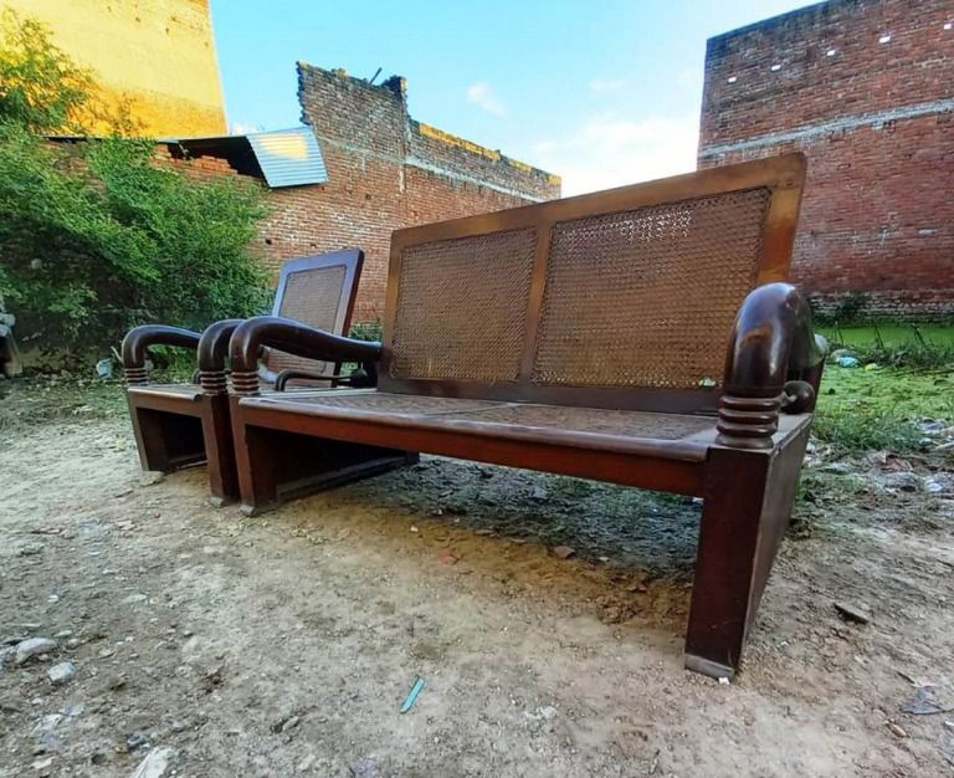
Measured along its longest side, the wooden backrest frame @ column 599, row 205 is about 1.2 m.
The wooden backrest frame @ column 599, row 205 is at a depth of 1.5 m.
